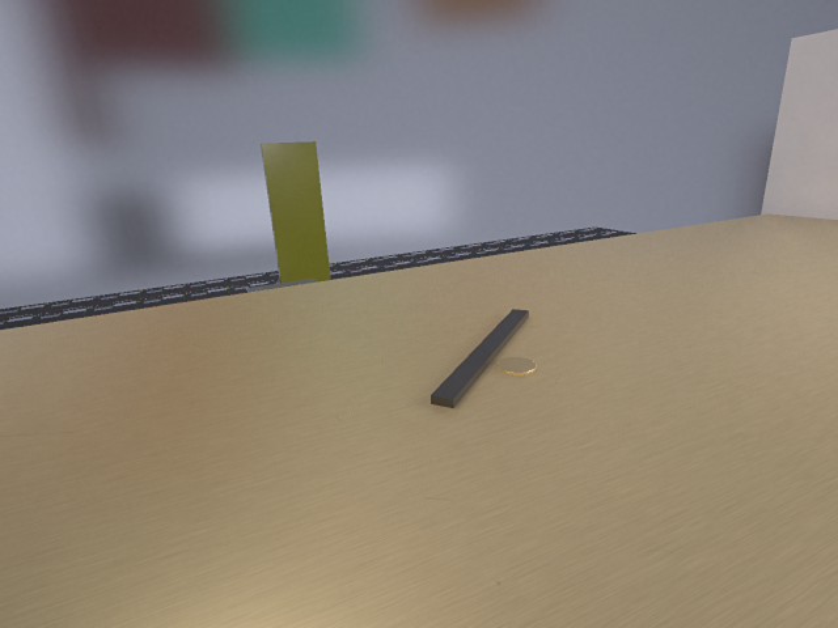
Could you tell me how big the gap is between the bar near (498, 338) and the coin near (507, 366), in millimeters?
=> 5
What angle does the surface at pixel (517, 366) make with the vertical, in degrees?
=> 88
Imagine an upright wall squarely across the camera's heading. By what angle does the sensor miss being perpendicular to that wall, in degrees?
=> 71
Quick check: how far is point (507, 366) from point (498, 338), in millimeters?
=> 42
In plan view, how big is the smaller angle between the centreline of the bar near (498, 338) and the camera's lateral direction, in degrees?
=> 63
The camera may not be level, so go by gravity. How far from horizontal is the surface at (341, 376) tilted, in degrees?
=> 0
